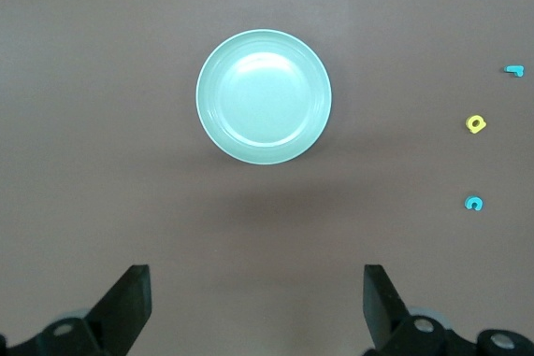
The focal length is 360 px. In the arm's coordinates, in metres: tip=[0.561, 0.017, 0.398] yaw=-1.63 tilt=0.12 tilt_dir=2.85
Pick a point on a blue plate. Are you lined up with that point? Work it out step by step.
Blue plate: pixel (264, 92)
Spot straight below the gripper: (280, 124)
Offset right in the picture ≈ -0.024 m
Offset up in the picture ≈ 0.050 m
Picture right, in the arm's axes = (cos(yaw), sin(yaw)) = (cos(-1.63), sin(-1.63)) = (-0.059, -0.998)
Picture up, in the arm's axes = (-sin(yaw), cos(yaw)) = (0.998, -0.059)
Move = offset right × picture right + offset up × picture up = -0.024 × (-0.059, -0.998) + 0.050 × (0.998, -0.059) = (0.051, 0.021) m
Goal = tip + move = (0.561, 0.017) + (0.051, 0.021) = (0.612, 0.038) m
Length of the move = √(0.051² + 0.021²) = 0.055 m
Lined up (within 0.02 m)? 0.055 ≥ 0.02, so no
